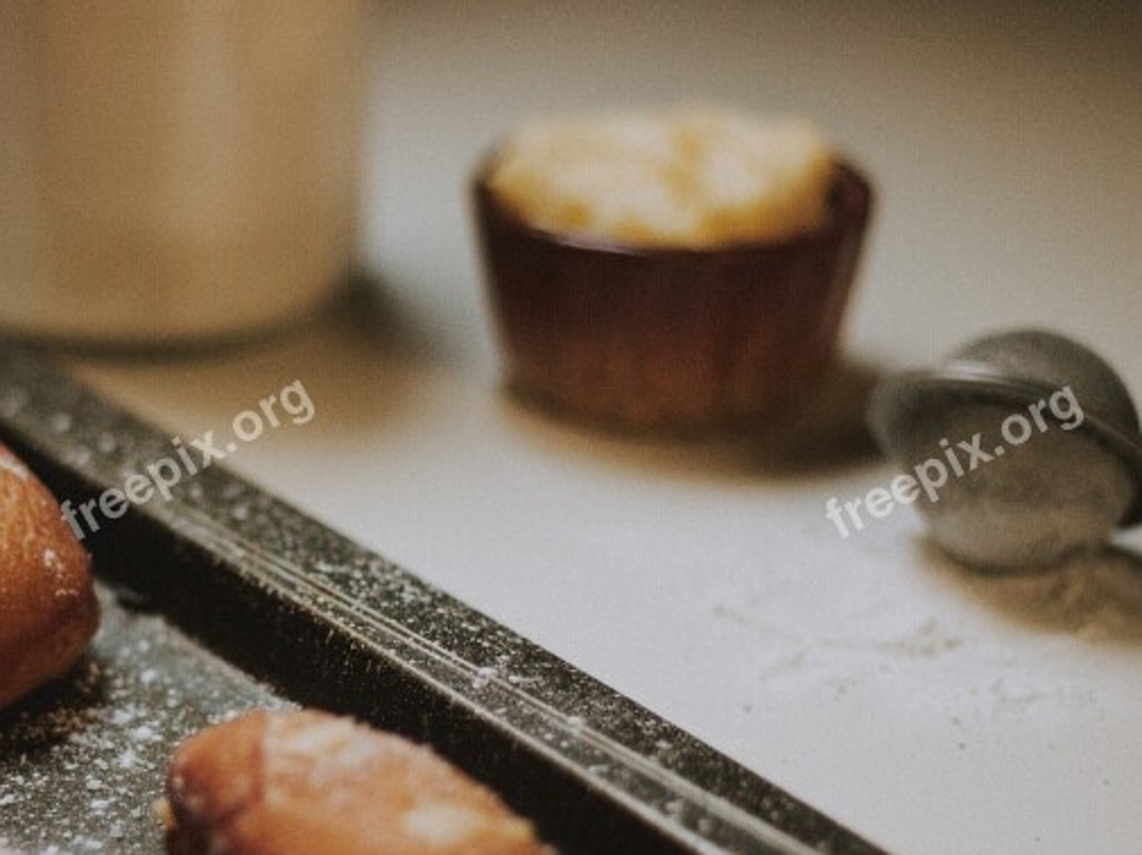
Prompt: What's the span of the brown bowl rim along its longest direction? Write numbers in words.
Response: Four inches.

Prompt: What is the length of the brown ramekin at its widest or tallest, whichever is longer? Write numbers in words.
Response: Three inches.

